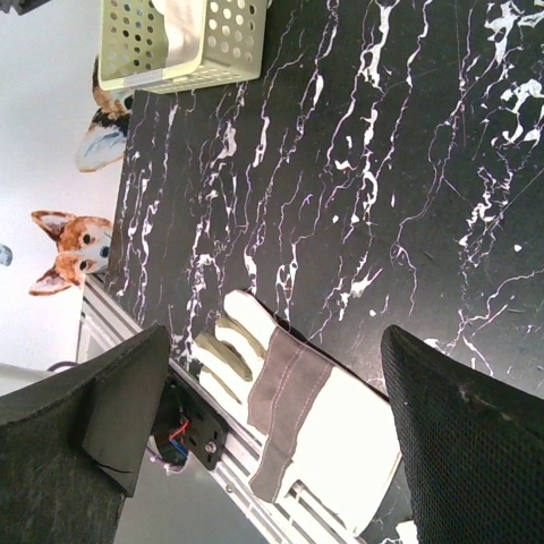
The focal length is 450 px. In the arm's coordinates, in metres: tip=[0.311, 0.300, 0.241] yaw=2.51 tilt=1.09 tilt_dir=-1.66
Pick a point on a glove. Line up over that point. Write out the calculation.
Glove: pixel (306, 408)
Going straight down, the gripper lands at: (502, 305)
Gap right in the picture ≈ -0.169 m
Gap up in the picture ≈ -0.105 m
Picture right, in the arm's axes = (cos(yaw), sin(yaw)) = (cos(2.51), sin(2.51)) = (-0.807, 0.590)
Picture up, in the arm's axes = (-sin(yaw), cos(yaw)) = (-0.590, -0.807)
Move = gap right * picture right + gap up * picture up = -0.169 * (-0.807, 0.590) + (-0.105) * (-0.590, -0.807) = (0.198, -0.015) m
Goal = tip + move = (0.311, 0.300) + (0.198, -0.015) = (0.509, 0.285) m
Distance to move = sqrt(0.198^2 + (-0.015)^2) = 0.199 m
Already lined up (within 0.02 m)? 0.199 >= 0.02, so no
